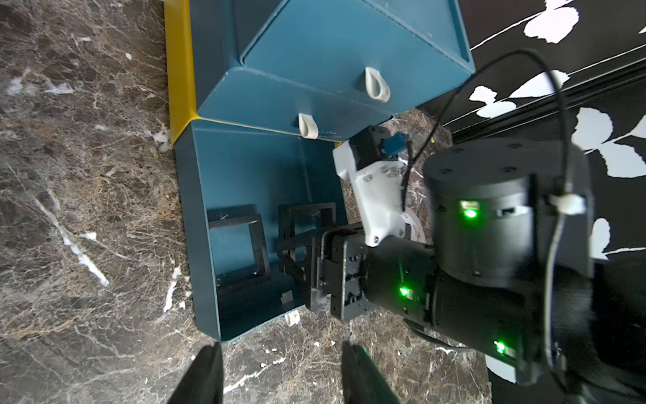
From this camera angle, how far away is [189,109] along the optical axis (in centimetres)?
22.8

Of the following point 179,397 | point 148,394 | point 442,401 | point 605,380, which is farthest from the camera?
point 442,401

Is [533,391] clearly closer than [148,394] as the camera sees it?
No

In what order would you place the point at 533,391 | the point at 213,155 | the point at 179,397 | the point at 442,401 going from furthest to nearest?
1. the point at 533,391
2. the point at 442,401
3. the point at 213,155
4. the point at 179,397

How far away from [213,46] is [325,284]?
0.190 m

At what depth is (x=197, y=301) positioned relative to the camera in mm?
253

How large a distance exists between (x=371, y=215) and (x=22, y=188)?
0.911 feet

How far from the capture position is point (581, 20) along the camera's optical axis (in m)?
0.532

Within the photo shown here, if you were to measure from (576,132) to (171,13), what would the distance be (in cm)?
83.6

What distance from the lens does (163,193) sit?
266 millimetres

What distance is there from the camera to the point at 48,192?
203 mm

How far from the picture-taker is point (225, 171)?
31.6 cm

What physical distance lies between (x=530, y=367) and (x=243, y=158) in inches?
11.79

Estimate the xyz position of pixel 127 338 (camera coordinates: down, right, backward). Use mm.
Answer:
(109, -167, -223)

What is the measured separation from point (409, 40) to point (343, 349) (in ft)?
0.597

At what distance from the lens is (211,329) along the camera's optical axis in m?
0.232

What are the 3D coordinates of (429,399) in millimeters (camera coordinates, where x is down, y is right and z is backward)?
(308, 173, -503)

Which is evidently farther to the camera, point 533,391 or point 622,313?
point 533,391

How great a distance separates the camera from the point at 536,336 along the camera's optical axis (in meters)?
0.162

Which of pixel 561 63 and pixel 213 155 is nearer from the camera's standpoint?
pixel 213 155

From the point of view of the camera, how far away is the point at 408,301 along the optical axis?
0.212 meters

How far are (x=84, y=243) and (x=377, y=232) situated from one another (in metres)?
0.244

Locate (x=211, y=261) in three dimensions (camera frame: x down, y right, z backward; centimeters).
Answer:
(4.6, -9.4, -22.5)
